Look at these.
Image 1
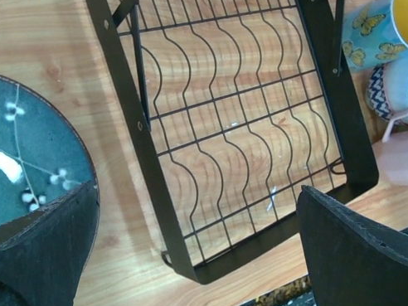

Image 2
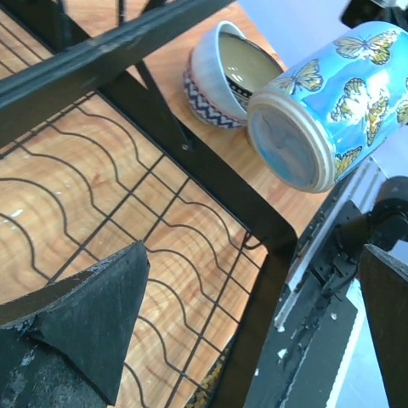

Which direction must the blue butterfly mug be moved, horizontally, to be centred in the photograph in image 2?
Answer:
left
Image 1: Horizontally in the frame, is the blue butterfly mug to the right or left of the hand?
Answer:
right
